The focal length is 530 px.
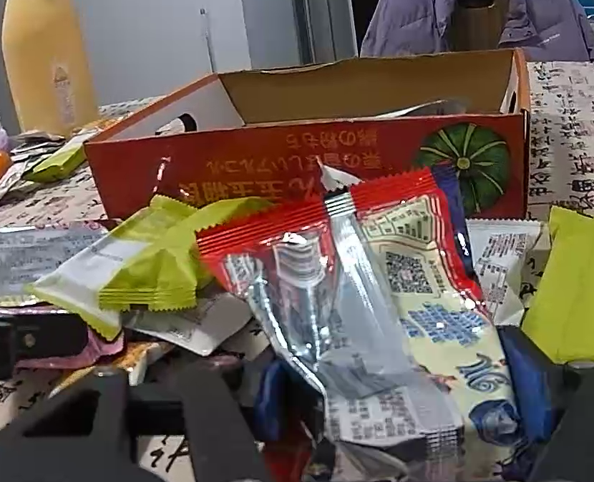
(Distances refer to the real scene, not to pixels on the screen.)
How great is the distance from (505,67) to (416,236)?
0.374 meters

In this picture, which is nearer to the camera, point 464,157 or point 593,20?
point 464,157

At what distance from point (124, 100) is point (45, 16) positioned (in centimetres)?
274.7

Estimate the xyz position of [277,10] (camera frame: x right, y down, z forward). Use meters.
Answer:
(-0.173, -1.484, 3.244)

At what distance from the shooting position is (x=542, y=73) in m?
0.641

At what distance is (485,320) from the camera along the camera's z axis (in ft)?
0.436

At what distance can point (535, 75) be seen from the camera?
636 millimetres

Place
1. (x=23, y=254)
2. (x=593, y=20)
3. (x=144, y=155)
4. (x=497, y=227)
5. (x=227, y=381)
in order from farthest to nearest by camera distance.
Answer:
(x=593, y=20) > (x=144, y=155) > (x=23, y=254) > (x=497, y=227) > (x=227, y=381)

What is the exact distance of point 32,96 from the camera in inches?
29.41

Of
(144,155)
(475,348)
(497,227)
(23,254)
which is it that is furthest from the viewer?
(144,155)

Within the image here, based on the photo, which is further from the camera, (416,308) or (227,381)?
(416,308)

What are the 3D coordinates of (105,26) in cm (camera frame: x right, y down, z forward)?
(-128.6, -133.4, 308.3)

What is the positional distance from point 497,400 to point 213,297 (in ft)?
0.537

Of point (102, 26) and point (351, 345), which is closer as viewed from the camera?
point (351, 345)

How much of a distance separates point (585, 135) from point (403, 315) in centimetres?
37.8

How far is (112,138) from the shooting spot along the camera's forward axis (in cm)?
42.5

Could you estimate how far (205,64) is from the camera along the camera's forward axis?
3.010m

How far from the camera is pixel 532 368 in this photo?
0.099 meters

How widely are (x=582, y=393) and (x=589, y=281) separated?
0.154m

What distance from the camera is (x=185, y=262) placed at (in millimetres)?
242

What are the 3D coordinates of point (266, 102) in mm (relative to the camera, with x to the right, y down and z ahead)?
(-36, -150, 572)

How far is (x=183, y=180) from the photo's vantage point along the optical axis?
0.375 metres

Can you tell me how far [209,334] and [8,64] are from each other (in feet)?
2.394
